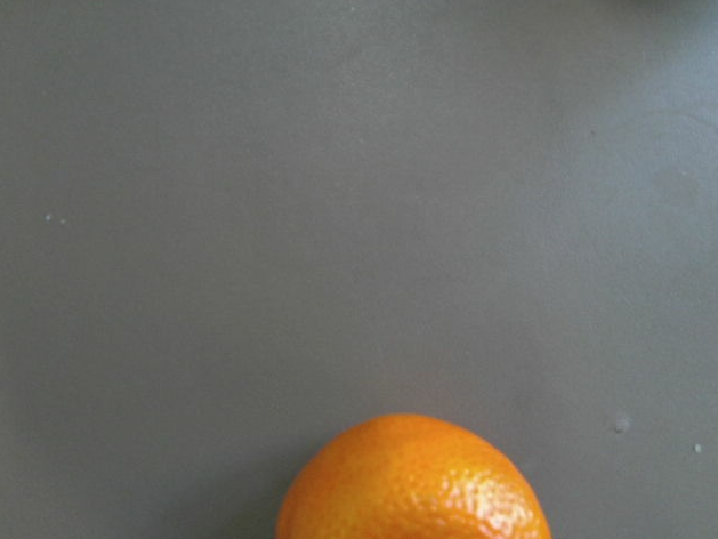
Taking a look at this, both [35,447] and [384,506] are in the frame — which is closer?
[384,506]

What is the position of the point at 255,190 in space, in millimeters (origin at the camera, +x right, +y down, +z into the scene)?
(-36, -28, 184)

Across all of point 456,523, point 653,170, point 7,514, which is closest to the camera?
point 456,523

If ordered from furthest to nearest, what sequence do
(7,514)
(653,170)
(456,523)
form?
(653,170) > (7,514) > (456,523)

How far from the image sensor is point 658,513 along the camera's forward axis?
0.178 metres

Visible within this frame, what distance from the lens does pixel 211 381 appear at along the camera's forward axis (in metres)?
0.175

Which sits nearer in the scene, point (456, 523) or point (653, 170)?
point (456, 523)

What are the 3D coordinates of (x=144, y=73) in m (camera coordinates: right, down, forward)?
(-0.076, -0.069, 0.187)

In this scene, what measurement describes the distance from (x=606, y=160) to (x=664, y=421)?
3.71 inches

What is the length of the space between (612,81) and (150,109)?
168mm

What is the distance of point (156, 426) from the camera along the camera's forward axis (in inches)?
6.81

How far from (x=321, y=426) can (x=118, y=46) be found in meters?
0.151

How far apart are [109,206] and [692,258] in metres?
0.206

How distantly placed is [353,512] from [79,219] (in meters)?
0.132

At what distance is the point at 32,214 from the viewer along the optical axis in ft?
0.588

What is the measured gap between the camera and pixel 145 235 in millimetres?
180

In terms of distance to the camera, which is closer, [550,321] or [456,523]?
[456,523]

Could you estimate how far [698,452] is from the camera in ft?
0.593

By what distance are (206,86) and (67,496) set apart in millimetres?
144

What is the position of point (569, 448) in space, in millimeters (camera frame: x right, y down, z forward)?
(71, 61, 179)

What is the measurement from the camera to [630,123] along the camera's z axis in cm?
19.3

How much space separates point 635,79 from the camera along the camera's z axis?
0.641ft

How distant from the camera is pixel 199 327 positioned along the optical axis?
0.177 m
